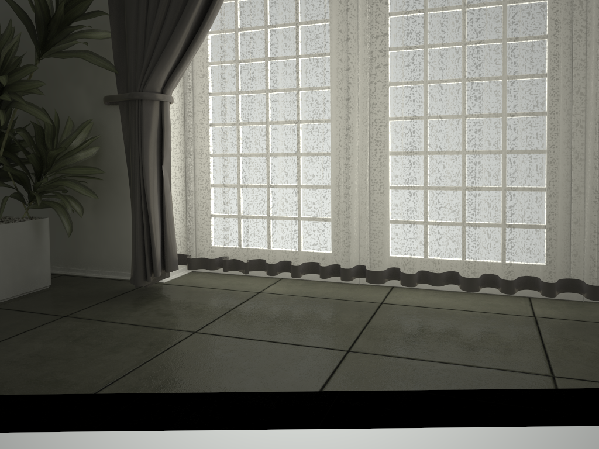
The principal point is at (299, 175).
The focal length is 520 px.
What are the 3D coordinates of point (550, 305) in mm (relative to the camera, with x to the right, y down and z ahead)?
(1072, 555, 2208)

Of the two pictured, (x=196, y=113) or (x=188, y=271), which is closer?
(x=196, y=113)

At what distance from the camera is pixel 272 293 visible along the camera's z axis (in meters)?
2.44

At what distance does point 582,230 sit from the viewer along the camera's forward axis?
2.01 meters

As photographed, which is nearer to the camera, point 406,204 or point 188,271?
point 406,204

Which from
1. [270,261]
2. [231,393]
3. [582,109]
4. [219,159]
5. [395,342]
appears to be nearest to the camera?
[231,393]

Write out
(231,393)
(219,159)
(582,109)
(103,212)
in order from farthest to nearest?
1. (103,212)
2. (219,159)
3. (582,109)
4. (231,393)

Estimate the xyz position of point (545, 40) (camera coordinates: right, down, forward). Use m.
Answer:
(0.97, -0.53, 2.03)

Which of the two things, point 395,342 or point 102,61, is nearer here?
point 395,342

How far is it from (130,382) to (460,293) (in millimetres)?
1544

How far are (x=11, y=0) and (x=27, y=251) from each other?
114cm

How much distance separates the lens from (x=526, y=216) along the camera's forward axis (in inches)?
82.1

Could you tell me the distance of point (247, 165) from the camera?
8.04 feet

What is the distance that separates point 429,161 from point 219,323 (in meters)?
1.09

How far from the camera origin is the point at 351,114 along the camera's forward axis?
2.24 m

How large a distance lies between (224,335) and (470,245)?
1.02m

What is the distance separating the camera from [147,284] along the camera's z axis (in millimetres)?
2364

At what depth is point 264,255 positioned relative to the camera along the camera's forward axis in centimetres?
247

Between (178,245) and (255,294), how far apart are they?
51 cm

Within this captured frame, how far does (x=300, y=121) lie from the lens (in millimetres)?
2309

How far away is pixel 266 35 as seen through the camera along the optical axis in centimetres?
237

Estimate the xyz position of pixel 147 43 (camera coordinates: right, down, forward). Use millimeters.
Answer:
(-692, -600, 2345)

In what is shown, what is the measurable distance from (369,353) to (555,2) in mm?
1457
